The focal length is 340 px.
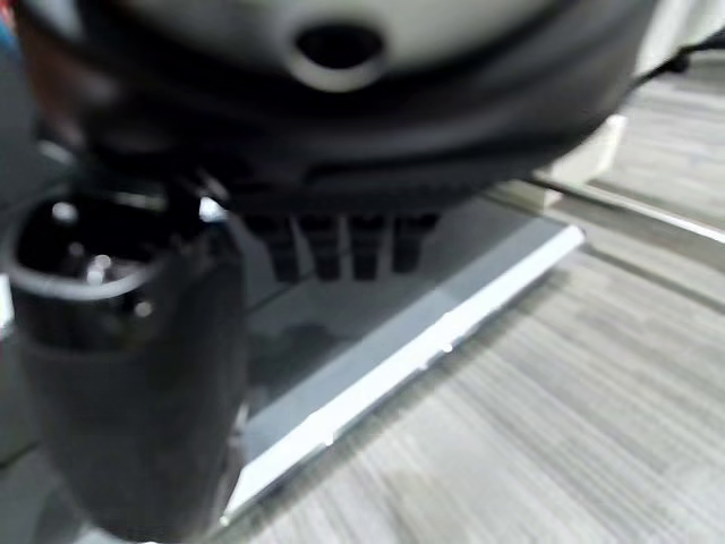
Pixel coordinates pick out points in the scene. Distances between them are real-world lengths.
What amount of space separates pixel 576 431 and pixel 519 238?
32.7 centimetres

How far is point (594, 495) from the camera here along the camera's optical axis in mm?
464

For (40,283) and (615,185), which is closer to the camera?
(40,283)

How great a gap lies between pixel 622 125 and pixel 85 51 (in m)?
1.34

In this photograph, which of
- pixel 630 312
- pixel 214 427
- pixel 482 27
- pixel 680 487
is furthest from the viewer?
pixel 630 312

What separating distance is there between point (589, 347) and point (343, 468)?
18.47 inches

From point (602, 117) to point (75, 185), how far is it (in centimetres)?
9.3

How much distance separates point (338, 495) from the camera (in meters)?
0.54

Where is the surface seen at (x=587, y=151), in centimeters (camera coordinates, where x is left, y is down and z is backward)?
(-53.5, -31.4, -81.5)

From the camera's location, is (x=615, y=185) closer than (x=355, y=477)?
No

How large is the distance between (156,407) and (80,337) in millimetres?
23

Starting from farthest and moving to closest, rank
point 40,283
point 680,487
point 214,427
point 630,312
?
point 630,312 → point 680,487 → point 214,427 → point 40,283

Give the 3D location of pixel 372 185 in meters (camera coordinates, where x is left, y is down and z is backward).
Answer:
(-0.002, -0.018, -0.062)

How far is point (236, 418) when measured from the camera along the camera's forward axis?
10.4cm

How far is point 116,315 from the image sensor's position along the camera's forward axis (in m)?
0.07

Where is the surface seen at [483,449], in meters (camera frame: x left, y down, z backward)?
(-0.187, 0.258, -0.532)

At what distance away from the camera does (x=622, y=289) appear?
25.86 inches

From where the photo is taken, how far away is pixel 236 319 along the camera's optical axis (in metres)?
0.09

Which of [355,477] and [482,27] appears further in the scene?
[355,477]

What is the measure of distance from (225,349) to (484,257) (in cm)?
58.8

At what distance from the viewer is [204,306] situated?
7.9cm

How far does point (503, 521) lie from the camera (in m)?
0.47

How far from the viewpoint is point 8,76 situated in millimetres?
363
